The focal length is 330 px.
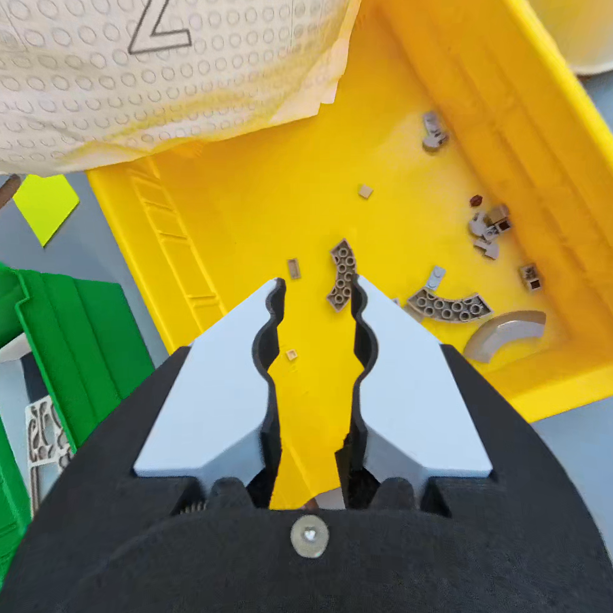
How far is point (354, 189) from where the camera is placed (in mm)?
241

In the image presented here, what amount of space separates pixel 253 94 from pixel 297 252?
10.8 centimetres

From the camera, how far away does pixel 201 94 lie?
0.173 m

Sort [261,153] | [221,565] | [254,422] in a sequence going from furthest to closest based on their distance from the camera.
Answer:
[261,153], [254,422], [221,565]

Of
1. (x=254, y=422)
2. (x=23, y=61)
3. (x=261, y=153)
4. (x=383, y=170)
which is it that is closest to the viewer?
(x=254, y=422)

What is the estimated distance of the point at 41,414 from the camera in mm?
355

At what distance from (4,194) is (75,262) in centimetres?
13.7

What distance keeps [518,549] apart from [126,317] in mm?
349

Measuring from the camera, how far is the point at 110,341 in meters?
0.299

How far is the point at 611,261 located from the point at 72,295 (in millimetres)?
362

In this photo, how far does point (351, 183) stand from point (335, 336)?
0.116 meters

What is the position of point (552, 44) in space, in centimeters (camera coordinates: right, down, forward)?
(8.9, -9.5, 11.5)

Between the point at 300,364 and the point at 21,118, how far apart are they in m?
0.212

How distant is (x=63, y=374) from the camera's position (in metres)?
0.247

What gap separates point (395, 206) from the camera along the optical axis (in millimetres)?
231

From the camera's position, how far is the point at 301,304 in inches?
10.29

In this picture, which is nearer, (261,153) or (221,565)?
(221,565)

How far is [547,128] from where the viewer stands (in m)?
0.132

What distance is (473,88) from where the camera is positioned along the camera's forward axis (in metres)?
0.168

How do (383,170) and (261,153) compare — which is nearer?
(383,170)

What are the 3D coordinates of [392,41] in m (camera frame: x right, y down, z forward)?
(0.061, -0.184, 0.225)

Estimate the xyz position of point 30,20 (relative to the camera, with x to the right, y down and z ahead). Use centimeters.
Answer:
(-10.1, -10.6, 12.6)
